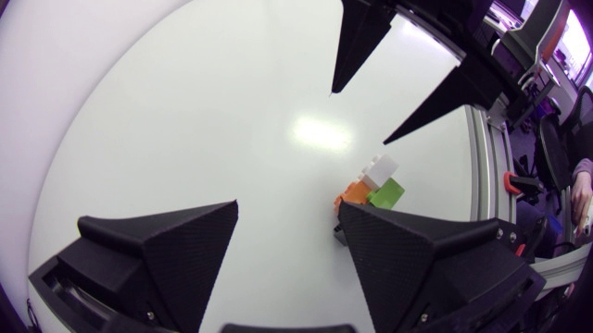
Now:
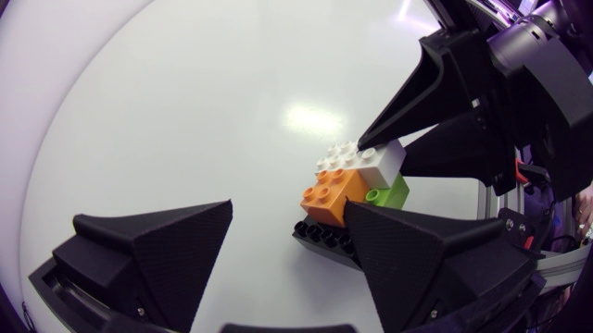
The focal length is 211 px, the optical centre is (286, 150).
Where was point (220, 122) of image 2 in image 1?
[233, 130]
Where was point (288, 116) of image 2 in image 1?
[295, 125]
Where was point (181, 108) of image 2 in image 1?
[197, 116]
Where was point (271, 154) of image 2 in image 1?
[279, 160]
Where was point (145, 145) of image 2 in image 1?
[163, 149]
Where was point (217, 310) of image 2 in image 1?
[225, 300]
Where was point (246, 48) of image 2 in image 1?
[258, 61]
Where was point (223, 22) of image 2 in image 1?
[236, 35]
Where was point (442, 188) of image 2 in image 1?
[436, 194]
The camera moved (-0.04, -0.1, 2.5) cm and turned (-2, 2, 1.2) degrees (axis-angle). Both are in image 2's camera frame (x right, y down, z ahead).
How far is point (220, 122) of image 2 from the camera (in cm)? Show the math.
Same point in image 1: (233, 130)
Lens distortion: small
Corrected for the turn = (233, 130) rotated by (2, -2, -1.2) degrees = (224, 124)
Shift in x = 224 − 220 = 4 px, too small to triangulate
Depth ≈ 23.3 cm
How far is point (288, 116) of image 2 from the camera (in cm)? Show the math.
Same point in image 1: (295, 125)
Lens distortion: small
Corrected for the turn = (295, 125) rotated by (2, -2, -1.2) degrees = (287, 117)
Shift in x = 287 − 288 = -1 px, too small to triangulate
Depth ≈ 23.3 cm
